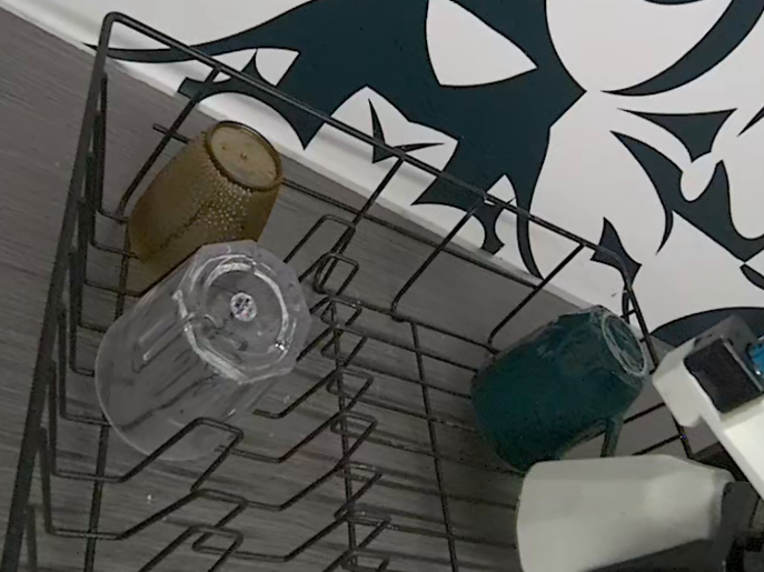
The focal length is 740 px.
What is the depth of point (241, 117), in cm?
64.5
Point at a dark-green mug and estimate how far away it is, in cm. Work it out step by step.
Position in the image: (555, 390)
Opposite edges: (486, 443), (644, 348)
Size in the image = √((644 - 486)² + (443 - 348)²) = 184 px
Physical size ≈ 12.8 cm
Depth = focal length · physical size / size in the image = 740 · 12.8 / 184 = 51.5 cm
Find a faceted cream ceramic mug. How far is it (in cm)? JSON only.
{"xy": [594, 521], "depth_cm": 40.8}
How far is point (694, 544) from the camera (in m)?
0.361
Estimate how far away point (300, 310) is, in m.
0.369
